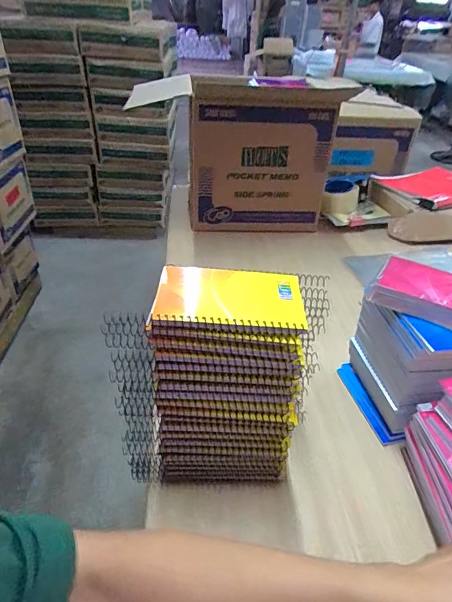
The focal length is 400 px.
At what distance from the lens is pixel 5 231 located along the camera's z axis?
200.8cm

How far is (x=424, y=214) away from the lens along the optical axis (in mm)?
1052

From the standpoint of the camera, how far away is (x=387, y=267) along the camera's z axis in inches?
20.25

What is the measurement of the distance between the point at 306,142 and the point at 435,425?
0.70m

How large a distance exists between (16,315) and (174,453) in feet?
6.47

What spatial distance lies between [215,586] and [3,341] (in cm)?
200.5

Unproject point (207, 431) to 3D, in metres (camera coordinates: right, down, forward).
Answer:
(-0.019, 0.135, 0.411)

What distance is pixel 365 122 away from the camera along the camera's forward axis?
138.5cm

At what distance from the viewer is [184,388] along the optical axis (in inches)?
14.88

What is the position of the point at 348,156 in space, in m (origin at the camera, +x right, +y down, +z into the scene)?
(0.460, -0.545, 1.495)

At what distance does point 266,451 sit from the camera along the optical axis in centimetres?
42.9

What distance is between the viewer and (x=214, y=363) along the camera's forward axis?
1.174ft

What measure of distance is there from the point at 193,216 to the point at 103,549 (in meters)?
0.82

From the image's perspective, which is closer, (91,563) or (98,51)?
(91,563)

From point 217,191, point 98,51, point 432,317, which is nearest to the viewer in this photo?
point 432,317

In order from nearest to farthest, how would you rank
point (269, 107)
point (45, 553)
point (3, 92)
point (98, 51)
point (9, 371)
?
point (45, 553)
point (269, 107)
point (3, 92)
point (9, 371)
point (98, 51)

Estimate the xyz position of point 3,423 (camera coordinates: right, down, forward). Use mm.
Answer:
(-969, 532, 1729)

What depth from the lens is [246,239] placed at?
107.0 centimetres

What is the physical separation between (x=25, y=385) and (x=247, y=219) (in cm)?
151.3

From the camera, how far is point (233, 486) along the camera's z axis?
469mm

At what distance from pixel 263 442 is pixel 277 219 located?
2.346ft

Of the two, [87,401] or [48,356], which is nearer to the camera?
[87,401]

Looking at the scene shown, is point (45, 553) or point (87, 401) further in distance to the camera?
point (87, 401)
